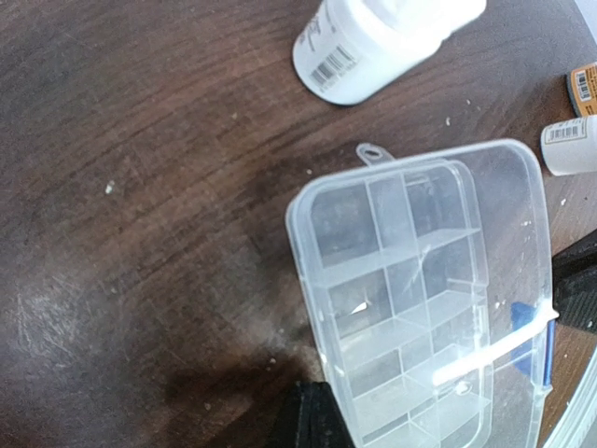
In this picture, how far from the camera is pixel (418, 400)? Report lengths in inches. 4.0in
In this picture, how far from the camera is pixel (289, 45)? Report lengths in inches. 3.8in
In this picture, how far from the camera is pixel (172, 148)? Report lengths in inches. 3.2in
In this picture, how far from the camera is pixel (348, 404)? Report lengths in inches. 3.6in
